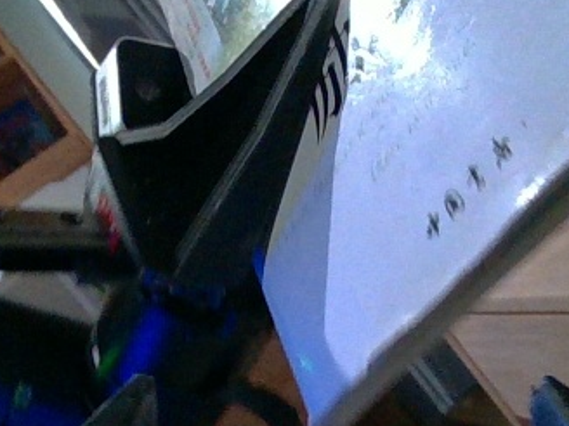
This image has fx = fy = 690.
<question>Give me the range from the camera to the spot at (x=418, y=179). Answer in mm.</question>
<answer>around 134mm</answer>
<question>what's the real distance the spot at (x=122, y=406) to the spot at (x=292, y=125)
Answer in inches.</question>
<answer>around 3.8in</answer>
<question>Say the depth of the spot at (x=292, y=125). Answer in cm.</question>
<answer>around 17.3cm</answer>
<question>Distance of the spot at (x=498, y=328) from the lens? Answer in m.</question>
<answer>around 0.587m</answer>
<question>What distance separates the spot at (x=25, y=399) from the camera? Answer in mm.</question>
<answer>around 226mm</answer>
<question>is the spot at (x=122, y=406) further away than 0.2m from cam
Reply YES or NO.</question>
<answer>NO</answer>
